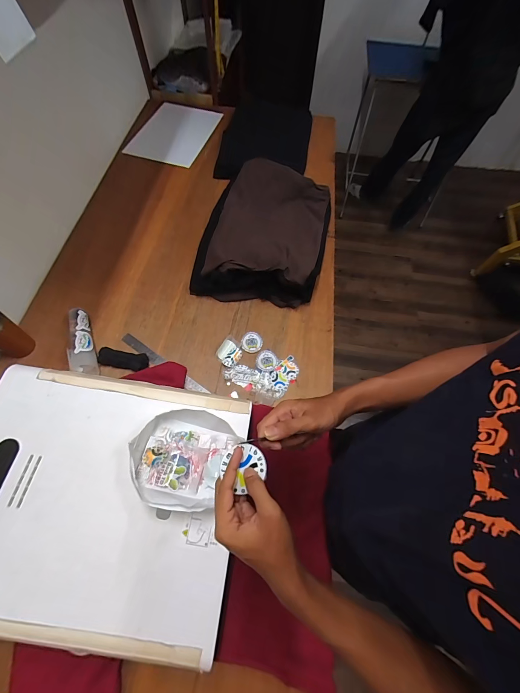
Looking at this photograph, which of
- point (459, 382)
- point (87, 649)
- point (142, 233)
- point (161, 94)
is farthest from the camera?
point (161, 94)

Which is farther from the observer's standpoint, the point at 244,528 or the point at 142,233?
the point at 142,233

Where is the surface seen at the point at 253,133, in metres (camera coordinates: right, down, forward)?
(-0.032, -0.973, 1.330)

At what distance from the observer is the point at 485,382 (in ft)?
1.024

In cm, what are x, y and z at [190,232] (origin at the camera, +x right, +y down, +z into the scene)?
(-24.4, -39.7, 101.6)

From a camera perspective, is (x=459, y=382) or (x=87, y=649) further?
(x=87, y=649)

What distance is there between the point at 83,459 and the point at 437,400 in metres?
0.579

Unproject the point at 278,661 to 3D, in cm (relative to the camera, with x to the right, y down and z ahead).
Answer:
(3.2, 54.9, 50.7)

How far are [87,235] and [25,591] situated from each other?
924 millimetres

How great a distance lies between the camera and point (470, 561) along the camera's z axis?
227 millimetres

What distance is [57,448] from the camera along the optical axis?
529mm

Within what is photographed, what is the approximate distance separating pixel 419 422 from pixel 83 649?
57.5 cm

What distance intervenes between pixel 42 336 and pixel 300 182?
94.8 cm

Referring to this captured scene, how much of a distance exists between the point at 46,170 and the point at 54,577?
106.3cm

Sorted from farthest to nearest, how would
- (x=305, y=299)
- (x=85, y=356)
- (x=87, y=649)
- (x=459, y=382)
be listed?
(x=305, y=299) > (x=85, y=356) > (x=87, y=649) > (x=459, y=382)

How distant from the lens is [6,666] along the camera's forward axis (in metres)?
0.536

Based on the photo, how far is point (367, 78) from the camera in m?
1.998

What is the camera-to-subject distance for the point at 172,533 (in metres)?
0.482

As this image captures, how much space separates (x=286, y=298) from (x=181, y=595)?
2.309 feet

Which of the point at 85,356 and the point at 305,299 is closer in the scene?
the point at 85,356

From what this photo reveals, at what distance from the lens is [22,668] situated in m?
0.529

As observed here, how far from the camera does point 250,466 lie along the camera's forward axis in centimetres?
37.2

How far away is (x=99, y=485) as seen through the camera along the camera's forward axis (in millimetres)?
508
